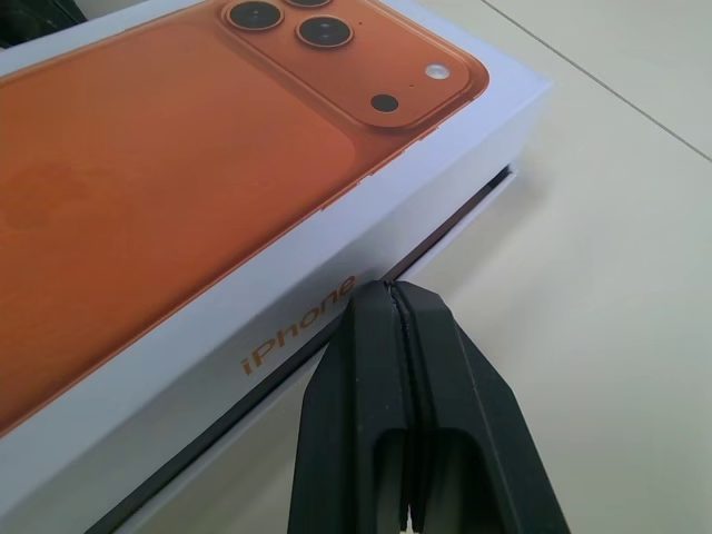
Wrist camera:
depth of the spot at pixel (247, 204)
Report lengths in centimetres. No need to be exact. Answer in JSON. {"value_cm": 9}
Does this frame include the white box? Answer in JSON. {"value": true}
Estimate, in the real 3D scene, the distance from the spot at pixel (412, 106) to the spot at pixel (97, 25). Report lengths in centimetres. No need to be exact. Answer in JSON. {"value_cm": 8}
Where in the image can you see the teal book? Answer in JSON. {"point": null}
